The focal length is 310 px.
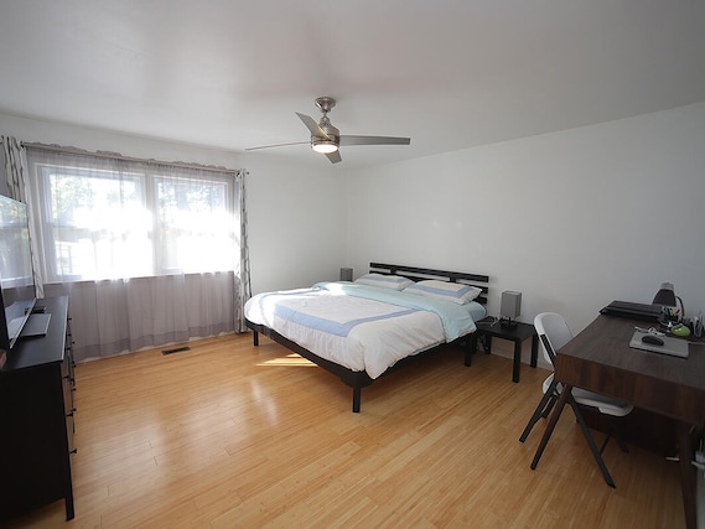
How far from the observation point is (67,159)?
316 centimetres

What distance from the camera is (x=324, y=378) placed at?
10.6 ft

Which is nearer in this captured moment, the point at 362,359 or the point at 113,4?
the point at 113,4

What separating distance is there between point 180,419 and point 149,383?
0.84m

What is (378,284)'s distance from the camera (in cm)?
469

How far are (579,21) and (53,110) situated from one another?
161 inches

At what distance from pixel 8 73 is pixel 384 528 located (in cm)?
378

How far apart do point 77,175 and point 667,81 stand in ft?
17.4

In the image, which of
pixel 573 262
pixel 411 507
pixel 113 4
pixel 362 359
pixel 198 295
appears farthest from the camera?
pixel 198 295

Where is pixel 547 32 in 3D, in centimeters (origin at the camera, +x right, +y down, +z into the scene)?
(103, -124, 170)

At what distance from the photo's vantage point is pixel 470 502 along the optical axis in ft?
5.90

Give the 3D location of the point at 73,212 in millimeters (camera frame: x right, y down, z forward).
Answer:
(-3034, -566, 3235)

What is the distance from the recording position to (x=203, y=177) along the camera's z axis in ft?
13.4

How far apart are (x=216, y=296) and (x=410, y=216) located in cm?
312

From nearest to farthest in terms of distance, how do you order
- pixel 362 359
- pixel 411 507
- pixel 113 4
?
pixel 113 4 < pixel 411 507 < pixel 362 359

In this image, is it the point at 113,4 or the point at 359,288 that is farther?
the point at 359,288

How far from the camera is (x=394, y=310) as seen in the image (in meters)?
3.39

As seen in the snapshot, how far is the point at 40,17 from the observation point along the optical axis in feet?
4.96

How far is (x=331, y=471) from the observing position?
1.99 meters

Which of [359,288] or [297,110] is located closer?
[297,110]

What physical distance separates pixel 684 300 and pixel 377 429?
289cm

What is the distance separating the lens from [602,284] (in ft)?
10.6

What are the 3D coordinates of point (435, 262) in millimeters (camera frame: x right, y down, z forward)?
(1198, -38, 4581)
